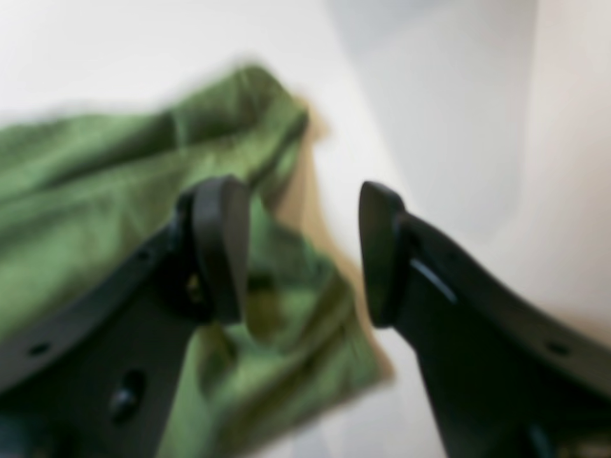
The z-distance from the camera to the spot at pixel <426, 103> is 24.4 cm.
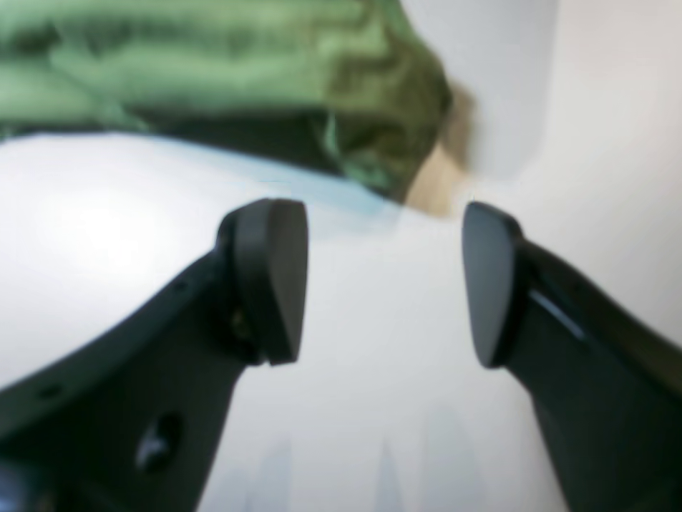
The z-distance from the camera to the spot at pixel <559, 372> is 6.9 cm.
